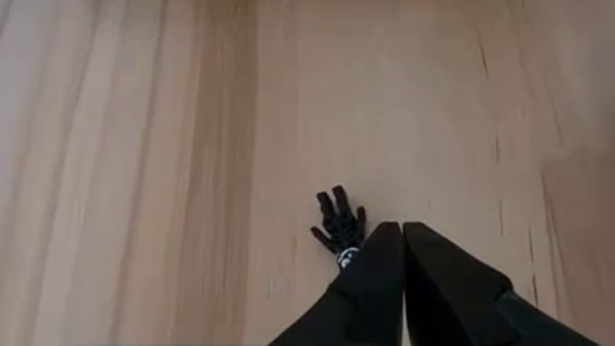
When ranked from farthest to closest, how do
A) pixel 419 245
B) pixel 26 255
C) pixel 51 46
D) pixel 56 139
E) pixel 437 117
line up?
pixel 51 46 → pixel 56 139 → pixel 26 255 → pixel 437 117 → pixel 419 245

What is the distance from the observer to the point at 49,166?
240 millimetres

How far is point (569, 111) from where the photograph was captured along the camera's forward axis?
0.595 feet

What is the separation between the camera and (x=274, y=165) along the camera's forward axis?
20.8cm

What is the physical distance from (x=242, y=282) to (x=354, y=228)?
0.05 m

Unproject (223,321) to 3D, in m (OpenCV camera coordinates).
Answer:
(-0.029, 0.053, 0.189)

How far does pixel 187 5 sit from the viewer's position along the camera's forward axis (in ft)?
0.84

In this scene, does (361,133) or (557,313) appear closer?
(557,313)

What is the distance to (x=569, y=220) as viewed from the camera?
0.548 ft

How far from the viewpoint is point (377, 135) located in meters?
0.20

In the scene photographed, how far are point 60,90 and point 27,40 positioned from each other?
44 mm

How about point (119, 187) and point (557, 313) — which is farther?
point (119, 187)

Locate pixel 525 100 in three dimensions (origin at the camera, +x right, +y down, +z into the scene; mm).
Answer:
(84, -28, 188)

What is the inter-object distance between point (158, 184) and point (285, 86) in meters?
0.07

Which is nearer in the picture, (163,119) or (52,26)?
(163,119)

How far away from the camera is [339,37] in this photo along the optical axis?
22.4cm

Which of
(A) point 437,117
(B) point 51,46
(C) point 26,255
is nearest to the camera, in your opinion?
(A) point 437,117

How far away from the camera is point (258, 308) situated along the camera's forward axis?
0.19 meters

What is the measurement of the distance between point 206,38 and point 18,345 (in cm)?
14.7

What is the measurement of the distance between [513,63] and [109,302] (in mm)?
182

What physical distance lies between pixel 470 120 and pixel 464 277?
0.418ft

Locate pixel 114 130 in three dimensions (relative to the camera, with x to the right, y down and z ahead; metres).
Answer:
(-0.085, -0.019, 0.238)

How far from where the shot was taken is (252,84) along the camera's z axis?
22.7 cm
